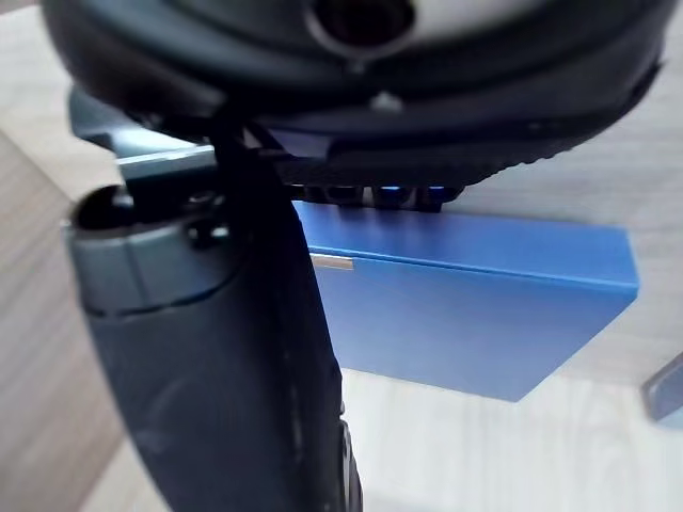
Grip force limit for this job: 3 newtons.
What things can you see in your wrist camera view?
Black gripper parts, a blue box, a pale wood-grain surface, part of a grey object

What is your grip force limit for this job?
3 newtons

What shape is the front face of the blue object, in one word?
Rectangular

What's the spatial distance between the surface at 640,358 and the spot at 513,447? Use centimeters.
13.4 cm

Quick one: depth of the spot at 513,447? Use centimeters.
29.9 cm

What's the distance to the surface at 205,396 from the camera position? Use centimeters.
5.3 cm

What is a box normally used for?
Holding or storing things

